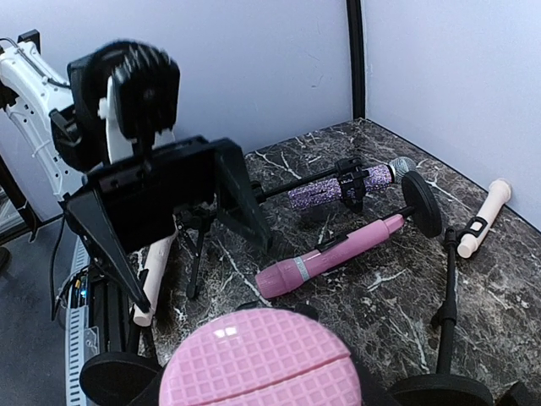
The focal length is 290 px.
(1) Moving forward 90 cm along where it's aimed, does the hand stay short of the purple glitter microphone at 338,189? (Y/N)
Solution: N
